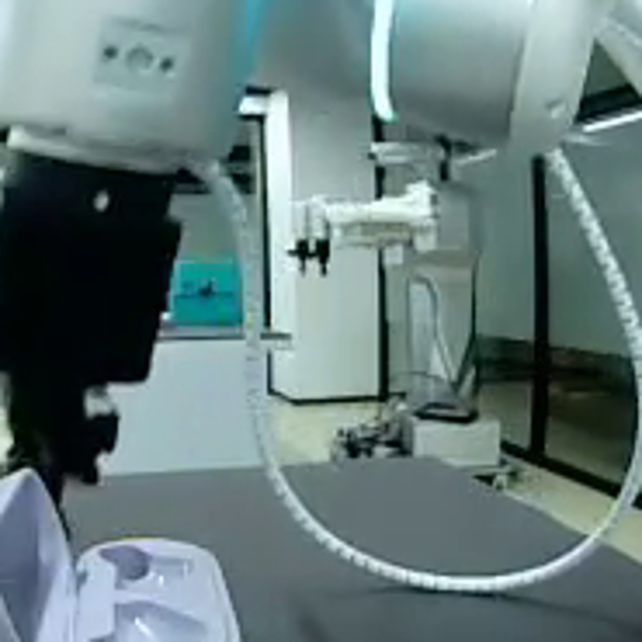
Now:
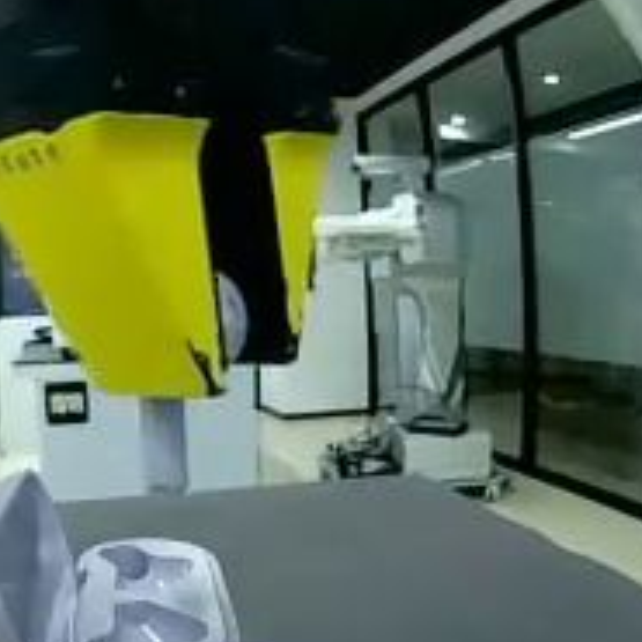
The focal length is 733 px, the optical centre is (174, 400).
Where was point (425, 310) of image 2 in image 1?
[437, 298]
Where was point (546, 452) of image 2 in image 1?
[555, 443]
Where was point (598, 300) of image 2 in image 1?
[609, 292]
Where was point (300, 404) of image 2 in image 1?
[311, 389]
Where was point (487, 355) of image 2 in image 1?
[498, 345]
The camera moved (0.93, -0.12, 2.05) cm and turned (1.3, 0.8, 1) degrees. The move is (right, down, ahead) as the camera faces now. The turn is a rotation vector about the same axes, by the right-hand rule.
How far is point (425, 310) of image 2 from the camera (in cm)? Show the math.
Same point in image 1: (437, 298)
Lens distortion: too large to triangulate
Estimated depth: about 303.2 cm
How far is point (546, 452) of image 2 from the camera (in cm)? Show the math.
Same point in image 1: (555, 443)
Lens distortion: too large to triangulate
Estimated depth: about 308.4 cm
